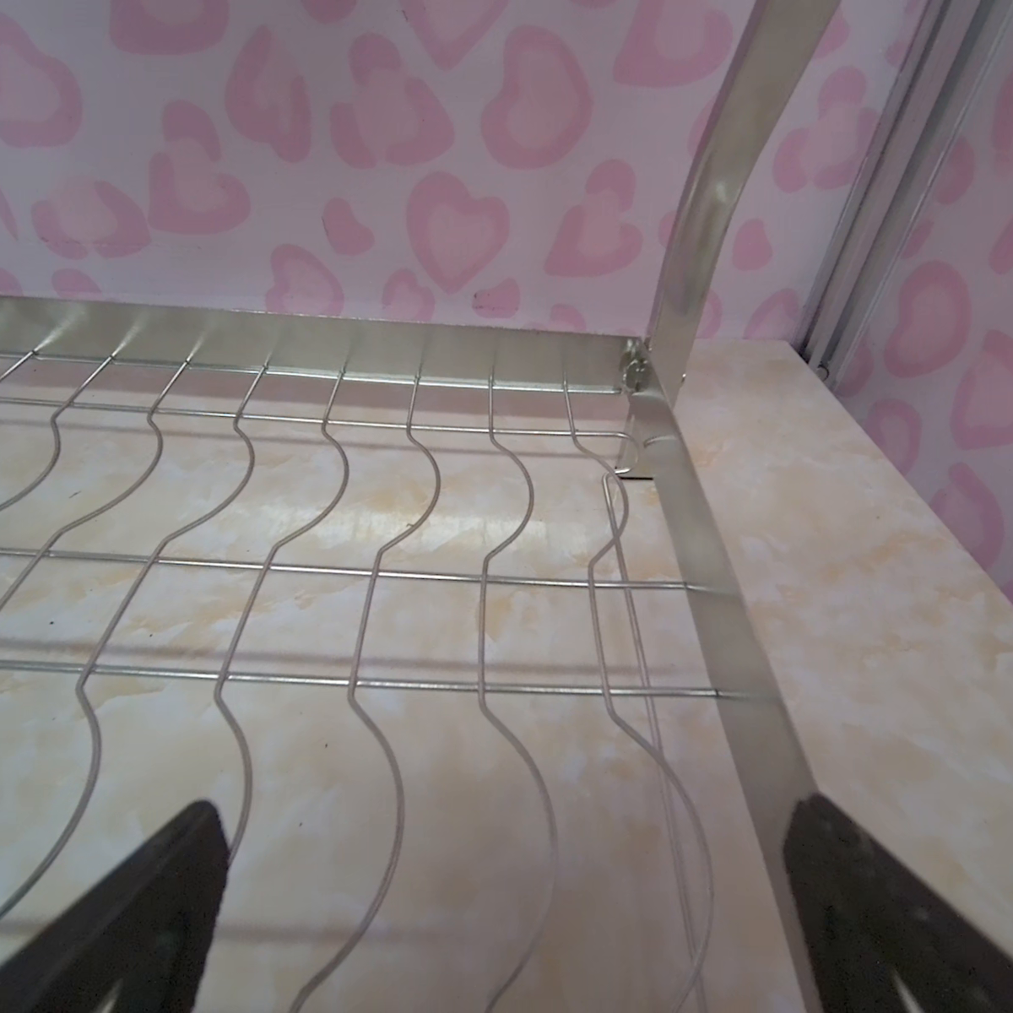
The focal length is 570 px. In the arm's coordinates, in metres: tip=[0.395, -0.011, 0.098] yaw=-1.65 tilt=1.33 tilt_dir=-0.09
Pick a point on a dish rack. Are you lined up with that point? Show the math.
Dish rack: at (324, 575)
Where the gripper would land, going straight down: (489, 981)
Error right in the picture ~ -0.077 m
Error up in the picture ~ 0.132 m
Picture right, in the arm's axes = (cos(yaw), sin(yaw)) = (cos(-1.65), sin(-1.65)) = (-0.079, -0.997)
Picture up, in the arm's axes = (-sin(yaw), cos(yaw)) = (0.997, -0.079)
Move = error right * picture right + error up * picture up = -0.077 * (-0.079, -0.997) + 0.132 * (0.997, -0.079) = (0.138, 0.066) m
Target = tip + move = (0.395, -0.011) + (0.138, 0.066) = (0.533, 0.055) m
Length of the move = sqrt(0.138**2 + 0.066**2) = 0.153 m
Lined up (within 0.02 m)? 0.153 >= 0.02, so no
